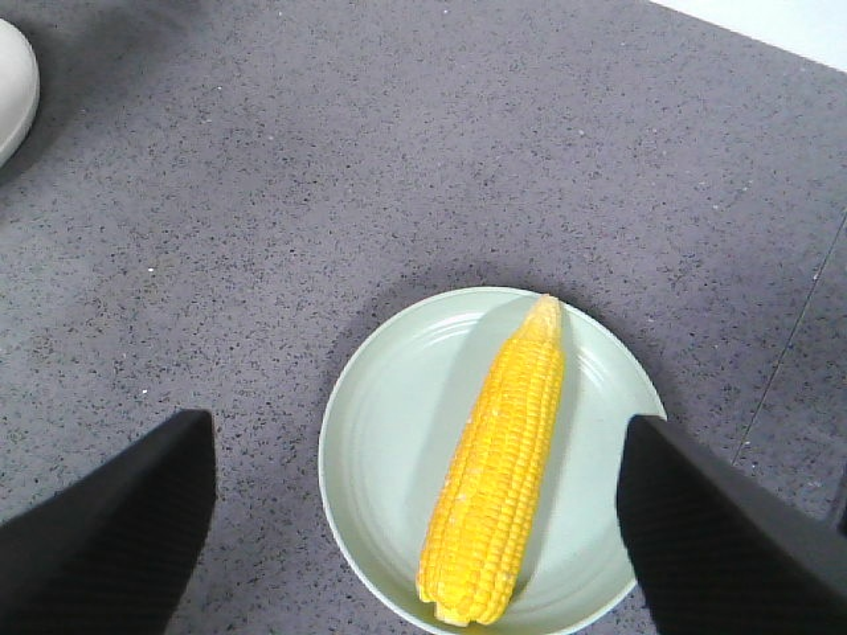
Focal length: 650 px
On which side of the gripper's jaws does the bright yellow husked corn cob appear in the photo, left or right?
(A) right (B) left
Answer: A
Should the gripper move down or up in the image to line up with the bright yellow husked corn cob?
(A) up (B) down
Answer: B
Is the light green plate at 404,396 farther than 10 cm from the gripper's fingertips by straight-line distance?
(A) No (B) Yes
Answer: B
